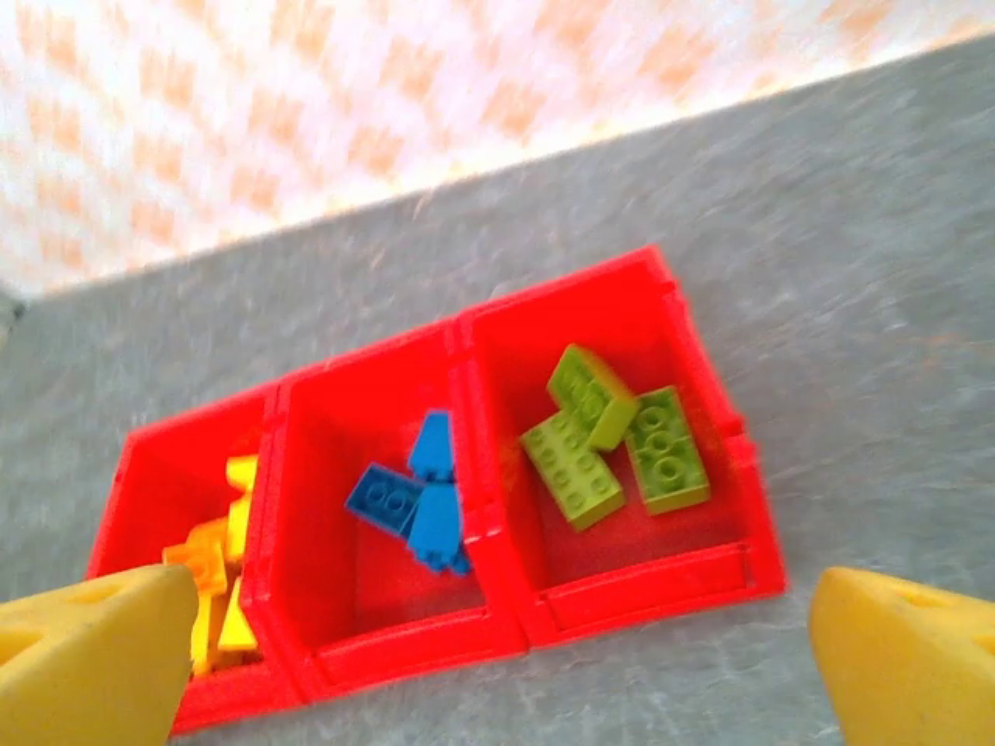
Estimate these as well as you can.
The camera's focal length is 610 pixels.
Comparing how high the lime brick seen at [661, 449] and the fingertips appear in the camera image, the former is higher.
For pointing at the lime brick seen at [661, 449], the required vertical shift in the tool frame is down.
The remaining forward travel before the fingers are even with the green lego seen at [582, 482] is 20.2 cm.
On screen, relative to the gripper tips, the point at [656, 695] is lower.
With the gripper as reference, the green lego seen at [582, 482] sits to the right.
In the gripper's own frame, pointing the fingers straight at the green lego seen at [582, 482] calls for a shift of 4.2 cm right and 12.8 cm down.
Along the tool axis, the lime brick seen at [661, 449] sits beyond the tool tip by 21.2 cm.
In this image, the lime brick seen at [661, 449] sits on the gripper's right.
